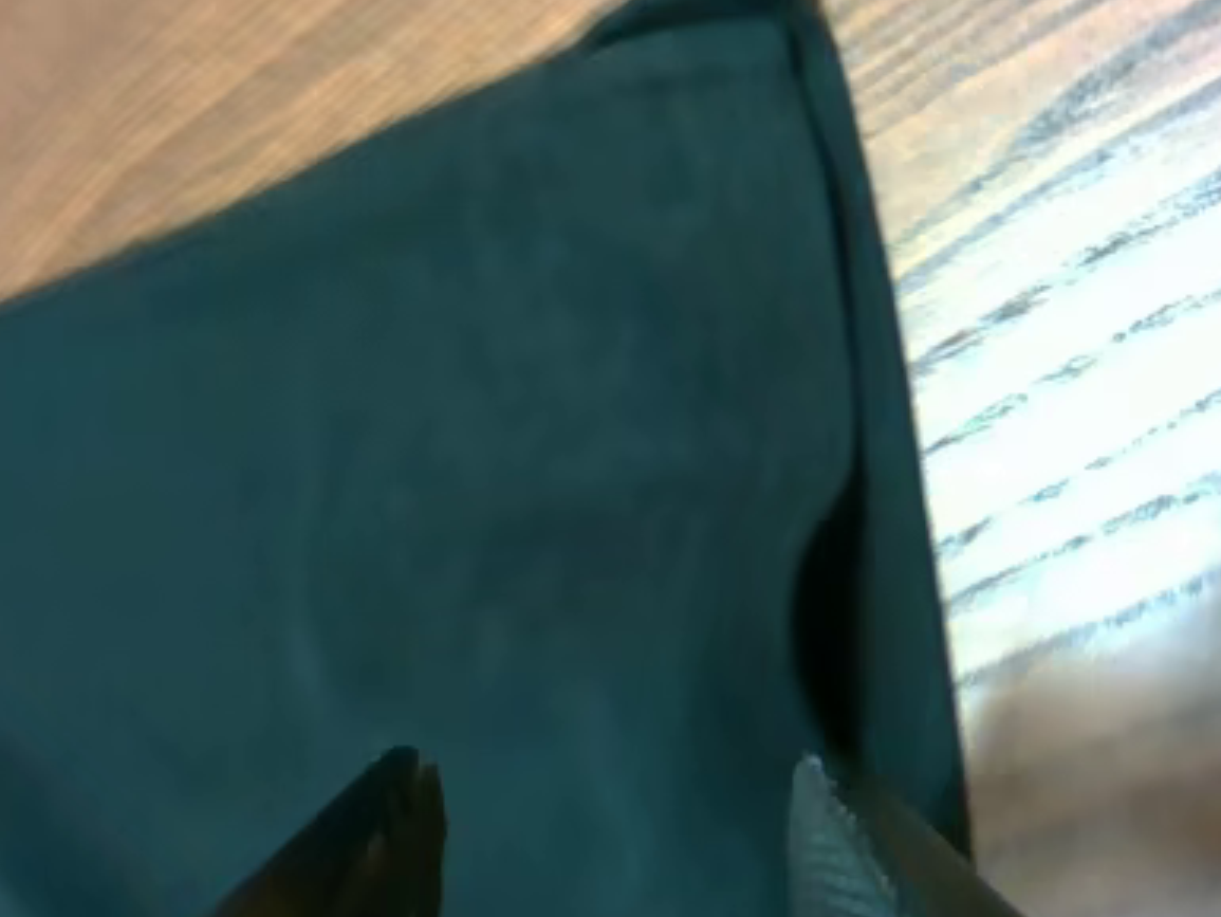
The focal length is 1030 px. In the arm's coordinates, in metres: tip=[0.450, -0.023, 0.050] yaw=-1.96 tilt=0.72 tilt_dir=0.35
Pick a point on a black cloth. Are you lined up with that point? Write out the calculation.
Black cloth: pixel (420, 468)
Spot straight below the gripper: (827, 704)
Gap right in the picture ≈ -0.077 m
Gap up in the picture ≈ 0.034 m
Picture right, in the arm's axes = (cos(yaw), sin(yaw)) = (cos(-1.96), sin(-1.96)) = (-0.379, -0.925)
Picture up, in the arm's axes = (-sin(yaw), cos(yaw)) = (0.925, -0.379)
Move = gap right * picture right + gap up * picture up = -0.077 * (-0.379, -0.925) + 0.034 * (0.925, -0.379) = (0.061, 0.058) m
Goal = tip + move = (0.450, -0.023) + (0.061, 0.058) = (0.511, 0.035) m
Length of the move = sqrt(0.061^2 + 0.058^2) = 0.084 m
Lined up (within 0.02 m)? 0.084 >= 0.02, so no
